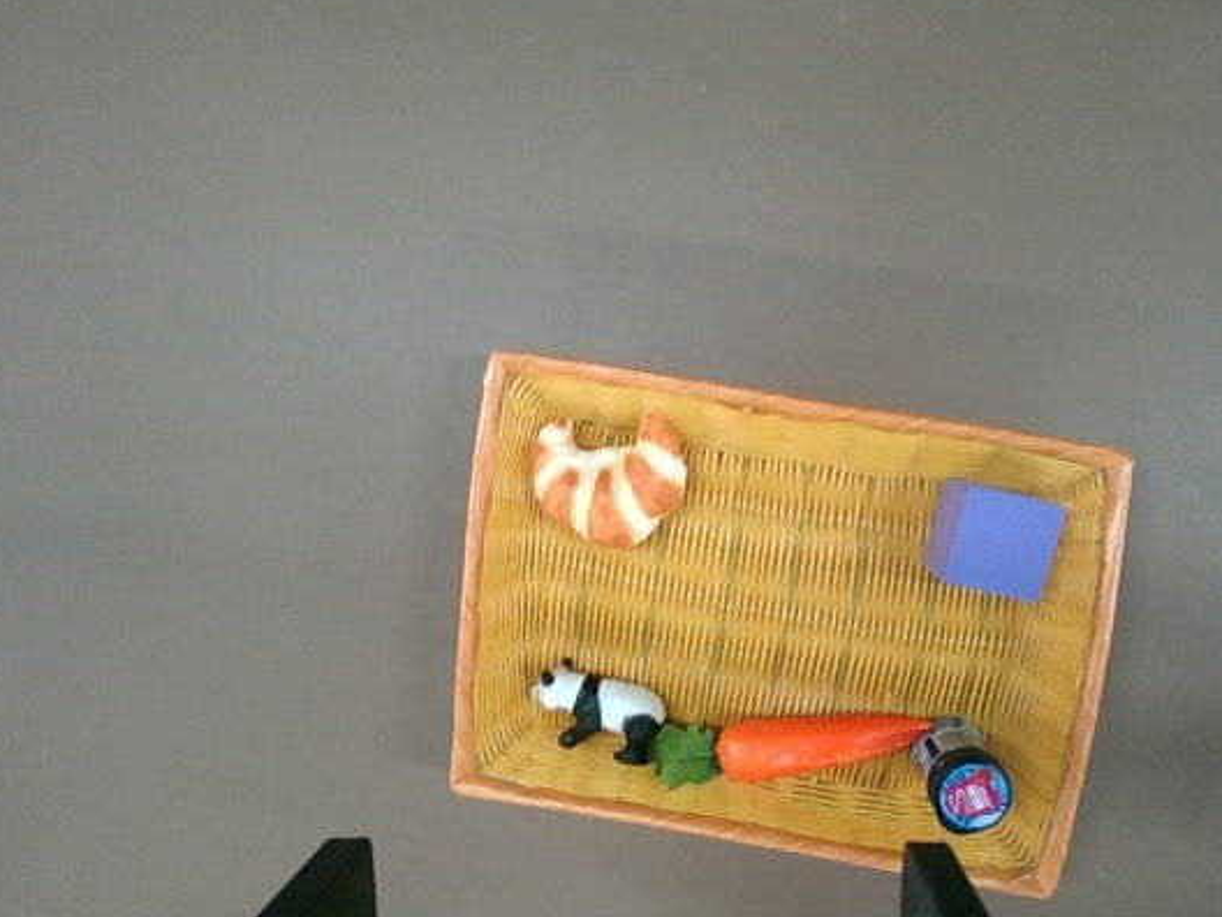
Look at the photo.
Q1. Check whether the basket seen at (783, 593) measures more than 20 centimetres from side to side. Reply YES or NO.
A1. YES.

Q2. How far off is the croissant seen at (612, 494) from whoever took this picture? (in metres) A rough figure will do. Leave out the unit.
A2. 0.57

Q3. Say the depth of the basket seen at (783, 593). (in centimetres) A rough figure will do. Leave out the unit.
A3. 61

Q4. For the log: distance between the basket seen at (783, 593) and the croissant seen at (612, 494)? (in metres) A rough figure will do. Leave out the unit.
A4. 0.14

